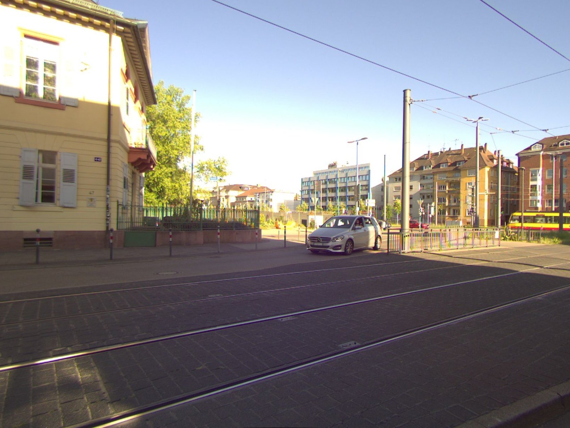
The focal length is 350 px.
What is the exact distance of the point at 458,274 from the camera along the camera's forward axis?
8.52 metres

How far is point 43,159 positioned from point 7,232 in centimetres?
512

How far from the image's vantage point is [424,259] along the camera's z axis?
38.0 feet

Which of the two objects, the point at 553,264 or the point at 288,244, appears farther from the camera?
the point at 288,244

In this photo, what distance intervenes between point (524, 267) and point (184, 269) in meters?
9.63

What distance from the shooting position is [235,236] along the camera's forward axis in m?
18.1

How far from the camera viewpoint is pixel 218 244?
15649 millimetres

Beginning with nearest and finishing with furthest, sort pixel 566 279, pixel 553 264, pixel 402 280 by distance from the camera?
pixel 402 280
pixel 566 279
pixel 553 264

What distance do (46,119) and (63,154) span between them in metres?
1.34

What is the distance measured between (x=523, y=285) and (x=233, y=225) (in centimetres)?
1338

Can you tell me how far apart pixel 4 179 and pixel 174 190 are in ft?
148

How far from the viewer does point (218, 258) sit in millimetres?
11446

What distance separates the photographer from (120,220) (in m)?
15.5

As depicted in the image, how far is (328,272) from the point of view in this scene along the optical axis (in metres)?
8.58

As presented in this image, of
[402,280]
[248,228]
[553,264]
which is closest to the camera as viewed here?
[402,280]

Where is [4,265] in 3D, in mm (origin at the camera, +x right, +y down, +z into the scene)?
(-7563, 1347, 9355)

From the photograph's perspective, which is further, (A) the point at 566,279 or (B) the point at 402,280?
(A) the point at 566,279

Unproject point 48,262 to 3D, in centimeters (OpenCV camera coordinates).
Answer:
(-682, 135, 1002)

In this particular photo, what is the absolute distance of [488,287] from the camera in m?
7.00

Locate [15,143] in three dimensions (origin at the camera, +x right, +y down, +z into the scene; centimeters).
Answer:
(-982, -248, 1269)

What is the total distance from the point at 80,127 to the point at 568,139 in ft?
312

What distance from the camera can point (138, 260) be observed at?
36.1ft
